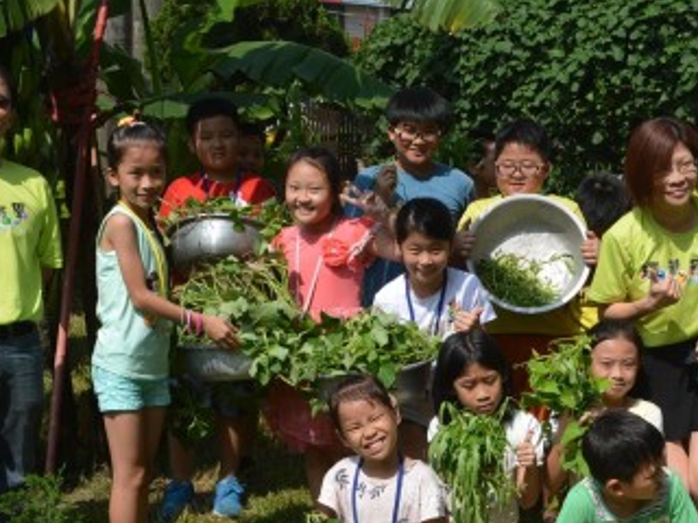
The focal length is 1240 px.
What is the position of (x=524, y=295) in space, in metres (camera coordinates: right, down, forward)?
(0.72, 0.14, 5.04)

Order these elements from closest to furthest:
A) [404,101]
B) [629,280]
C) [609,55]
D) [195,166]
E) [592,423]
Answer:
[592,423]
[629,280]
[404,101]
[195,166]
[609,55]

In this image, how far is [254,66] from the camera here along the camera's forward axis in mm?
7655

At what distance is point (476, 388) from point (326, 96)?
3.51 m

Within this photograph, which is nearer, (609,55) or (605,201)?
(605,201)

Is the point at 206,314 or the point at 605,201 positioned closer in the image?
the point at 206,314

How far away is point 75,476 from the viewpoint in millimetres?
6498

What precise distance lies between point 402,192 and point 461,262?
26.5 inches

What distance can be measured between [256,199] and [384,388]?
186cm

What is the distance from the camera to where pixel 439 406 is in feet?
14.7

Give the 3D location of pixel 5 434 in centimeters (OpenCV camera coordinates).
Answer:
(-133, 67, 479)

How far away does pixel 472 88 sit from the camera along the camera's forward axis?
35.4 feet

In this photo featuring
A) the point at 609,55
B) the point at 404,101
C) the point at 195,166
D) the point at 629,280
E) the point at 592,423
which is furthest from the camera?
the point at 609,55

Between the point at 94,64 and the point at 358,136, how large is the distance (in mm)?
6020

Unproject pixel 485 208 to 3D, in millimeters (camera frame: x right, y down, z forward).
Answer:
(594, -232, 5386)

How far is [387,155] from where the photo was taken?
1130 cm

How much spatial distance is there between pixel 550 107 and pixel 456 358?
6.09 m

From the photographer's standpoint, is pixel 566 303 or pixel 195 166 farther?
pixel 195 166

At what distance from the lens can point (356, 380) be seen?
4.24 m

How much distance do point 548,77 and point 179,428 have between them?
5.29 metres

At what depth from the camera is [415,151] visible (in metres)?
5.78

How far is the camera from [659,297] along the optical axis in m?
4.65

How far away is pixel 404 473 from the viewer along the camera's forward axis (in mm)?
4128
